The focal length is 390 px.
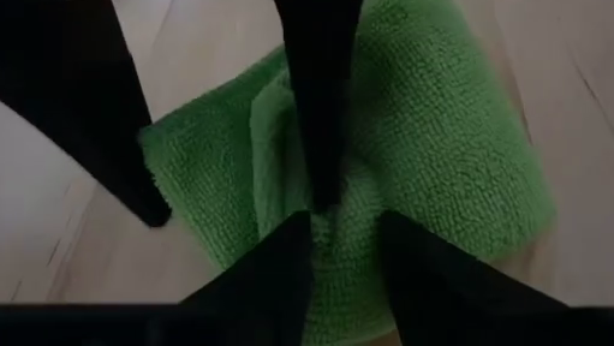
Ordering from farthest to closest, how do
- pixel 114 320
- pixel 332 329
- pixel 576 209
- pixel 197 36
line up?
pixel 197 36, pixel 576 209, pixel 332 329, pixel 114 320

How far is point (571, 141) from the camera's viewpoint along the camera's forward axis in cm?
14.3

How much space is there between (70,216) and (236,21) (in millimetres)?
132

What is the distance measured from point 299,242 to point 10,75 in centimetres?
7.8

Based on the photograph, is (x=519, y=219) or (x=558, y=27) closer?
(x=519, y=219)

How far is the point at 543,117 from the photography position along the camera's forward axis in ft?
0.492

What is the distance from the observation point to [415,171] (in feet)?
0.368

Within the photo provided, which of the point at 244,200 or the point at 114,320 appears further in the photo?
the point at 244,200

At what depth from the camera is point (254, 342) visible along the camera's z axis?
45 mm

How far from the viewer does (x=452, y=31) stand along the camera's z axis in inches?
4.57

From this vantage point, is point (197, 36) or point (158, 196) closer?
point (158, 196)

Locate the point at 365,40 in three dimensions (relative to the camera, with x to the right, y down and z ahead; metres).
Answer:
(0.018, -0.040, 0.116)

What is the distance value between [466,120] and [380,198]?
0.034 meters

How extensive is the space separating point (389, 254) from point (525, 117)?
0.323ft

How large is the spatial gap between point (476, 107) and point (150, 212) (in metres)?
0.103

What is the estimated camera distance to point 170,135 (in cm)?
11.9

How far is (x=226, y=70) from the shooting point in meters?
0.201

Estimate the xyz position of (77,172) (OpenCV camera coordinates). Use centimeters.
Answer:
(-11.0, 0.0, 18.7)

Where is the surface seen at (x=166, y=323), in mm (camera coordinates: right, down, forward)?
(-13, 14, 35)

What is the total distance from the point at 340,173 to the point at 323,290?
0.032 m

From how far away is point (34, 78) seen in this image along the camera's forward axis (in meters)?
0.093

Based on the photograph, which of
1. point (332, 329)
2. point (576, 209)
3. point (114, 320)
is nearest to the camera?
point (114, 320)

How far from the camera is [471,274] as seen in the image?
0.069m
